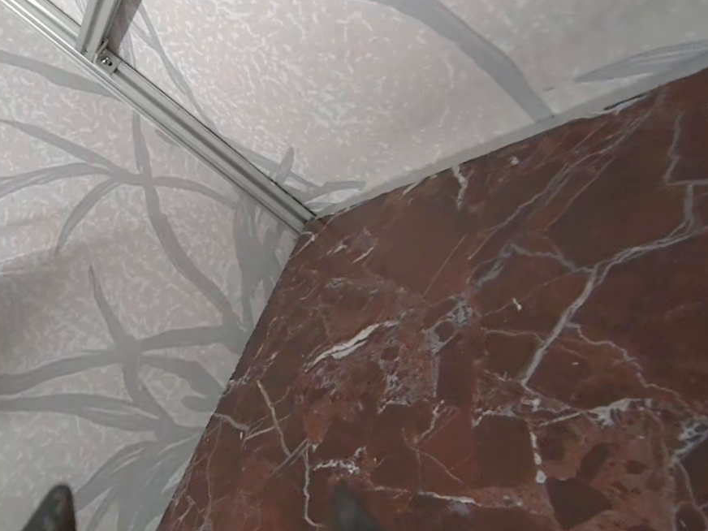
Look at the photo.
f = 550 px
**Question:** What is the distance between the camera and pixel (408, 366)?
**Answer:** 467 millimetres

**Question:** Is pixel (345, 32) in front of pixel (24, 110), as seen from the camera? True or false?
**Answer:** true

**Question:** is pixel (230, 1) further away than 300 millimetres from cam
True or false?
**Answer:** true

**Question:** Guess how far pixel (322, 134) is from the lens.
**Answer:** 682 millimetres

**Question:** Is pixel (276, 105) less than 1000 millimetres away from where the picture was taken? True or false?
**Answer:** true

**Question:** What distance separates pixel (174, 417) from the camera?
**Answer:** 718 millimetres

